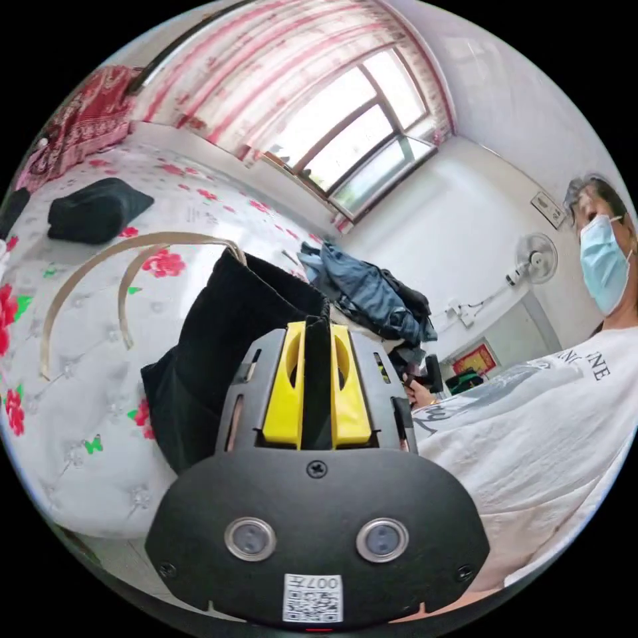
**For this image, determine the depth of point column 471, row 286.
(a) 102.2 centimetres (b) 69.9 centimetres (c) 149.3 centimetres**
(c)

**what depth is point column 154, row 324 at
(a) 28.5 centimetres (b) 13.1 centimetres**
(a)

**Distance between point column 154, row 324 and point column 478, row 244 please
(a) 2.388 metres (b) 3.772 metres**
(a)

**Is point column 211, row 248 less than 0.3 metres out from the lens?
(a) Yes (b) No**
(b)

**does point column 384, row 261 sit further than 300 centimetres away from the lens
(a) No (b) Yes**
(a)

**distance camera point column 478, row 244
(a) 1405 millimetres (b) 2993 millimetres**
(a)

